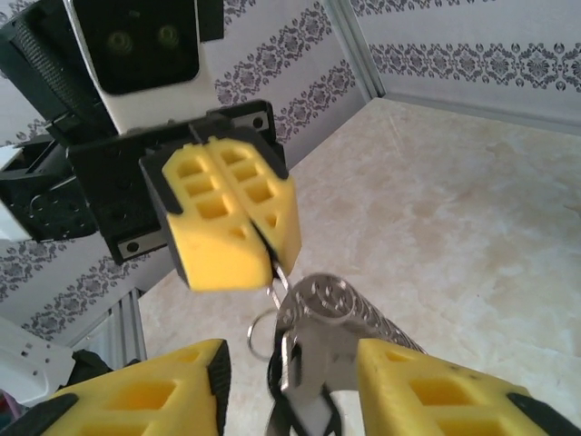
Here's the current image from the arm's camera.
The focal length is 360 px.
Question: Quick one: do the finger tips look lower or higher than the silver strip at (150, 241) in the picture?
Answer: lower

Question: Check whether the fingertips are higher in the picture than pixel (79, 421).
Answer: yes

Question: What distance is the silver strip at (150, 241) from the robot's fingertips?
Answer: 122 mm

